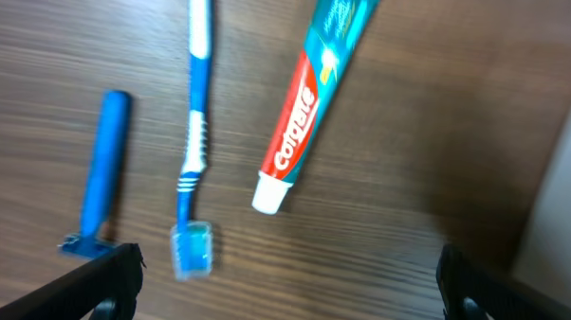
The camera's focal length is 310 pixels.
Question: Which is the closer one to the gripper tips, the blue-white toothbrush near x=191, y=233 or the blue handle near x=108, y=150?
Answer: the blue-white toothbrush

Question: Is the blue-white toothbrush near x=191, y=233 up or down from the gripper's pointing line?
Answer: down

